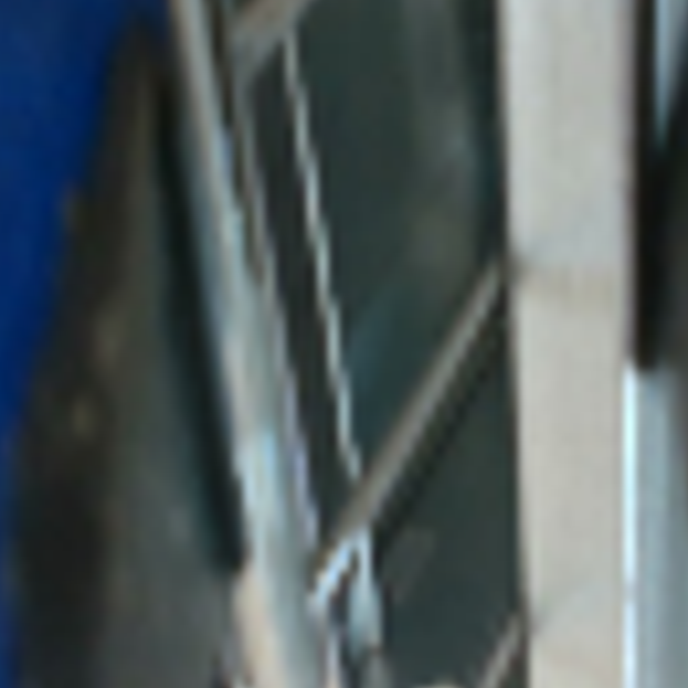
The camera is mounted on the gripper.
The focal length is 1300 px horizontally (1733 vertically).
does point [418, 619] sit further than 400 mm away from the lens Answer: No
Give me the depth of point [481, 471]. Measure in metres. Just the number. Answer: 0.256
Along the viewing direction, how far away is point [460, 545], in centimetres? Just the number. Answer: 24.6
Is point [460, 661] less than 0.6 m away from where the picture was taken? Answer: Yes
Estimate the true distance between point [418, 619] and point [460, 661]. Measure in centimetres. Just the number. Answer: 1.1
